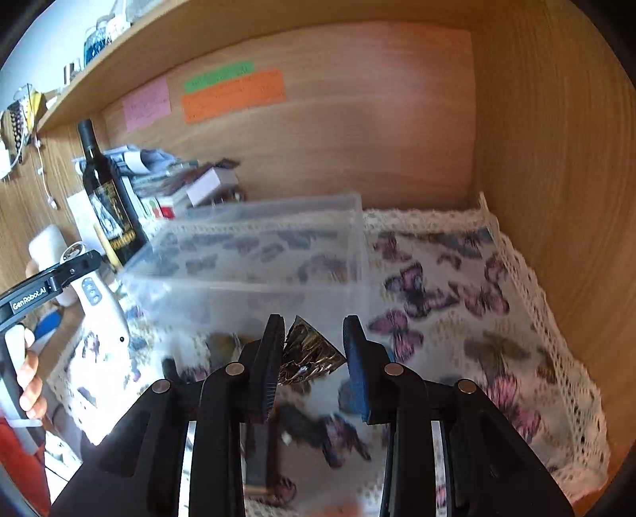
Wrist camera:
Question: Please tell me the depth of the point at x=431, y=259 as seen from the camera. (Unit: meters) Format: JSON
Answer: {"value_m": 0.279}

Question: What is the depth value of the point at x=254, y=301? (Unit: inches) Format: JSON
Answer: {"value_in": 9.6}

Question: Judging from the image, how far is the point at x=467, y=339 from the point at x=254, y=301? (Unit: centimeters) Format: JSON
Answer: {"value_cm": 20.7}

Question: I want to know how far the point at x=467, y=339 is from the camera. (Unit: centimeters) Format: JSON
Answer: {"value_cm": 17.5}

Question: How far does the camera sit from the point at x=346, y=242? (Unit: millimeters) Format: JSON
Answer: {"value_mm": 335}

